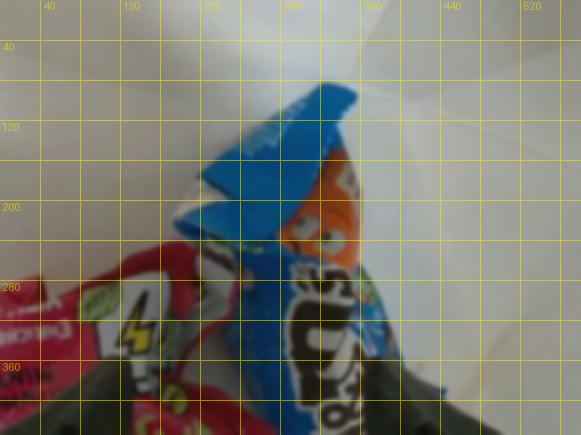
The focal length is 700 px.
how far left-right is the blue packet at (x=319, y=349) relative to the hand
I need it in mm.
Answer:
18 mm right
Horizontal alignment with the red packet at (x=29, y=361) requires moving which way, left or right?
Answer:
Left
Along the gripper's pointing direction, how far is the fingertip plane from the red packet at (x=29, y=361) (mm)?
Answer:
11 mm
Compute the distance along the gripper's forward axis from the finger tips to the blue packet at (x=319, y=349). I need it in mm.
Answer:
20 mm
